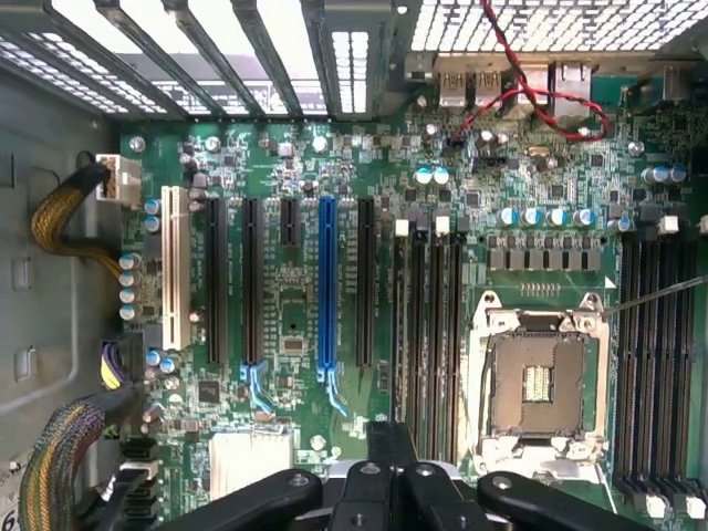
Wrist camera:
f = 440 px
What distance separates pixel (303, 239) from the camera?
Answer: about 24.2 centimetres
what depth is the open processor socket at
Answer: about 24.1 centimetres
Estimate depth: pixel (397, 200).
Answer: about 24.0 centimetres
